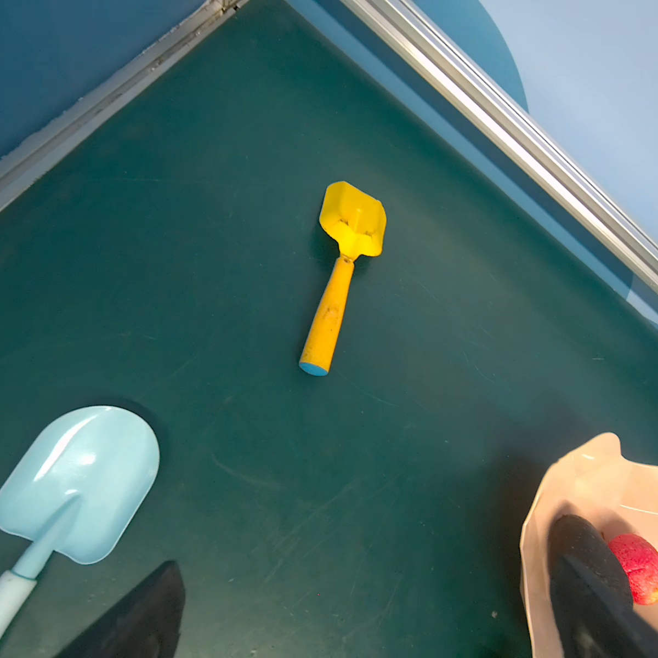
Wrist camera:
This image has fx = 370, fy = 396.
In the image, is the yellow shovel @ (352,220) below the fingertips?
no
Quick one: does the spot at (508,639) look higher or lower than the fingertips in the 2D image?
lower
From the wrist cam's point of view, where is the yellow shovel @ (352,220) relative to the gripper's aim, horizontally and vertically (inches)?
left 0.4 inches / up 1.3 inches
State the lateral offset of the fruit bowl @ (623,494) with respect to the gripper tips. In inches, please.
right 10.9 inches
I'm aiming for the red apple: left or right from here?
right
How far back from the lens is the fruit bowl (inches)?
15.5 inches
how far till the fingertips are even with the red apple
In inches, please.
6.4 inches
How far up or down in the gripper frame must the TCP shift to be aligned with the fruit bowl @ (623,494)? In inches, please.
down 8.6 inches
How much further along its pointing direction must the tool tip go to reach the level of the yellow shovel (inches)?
11.8 inches
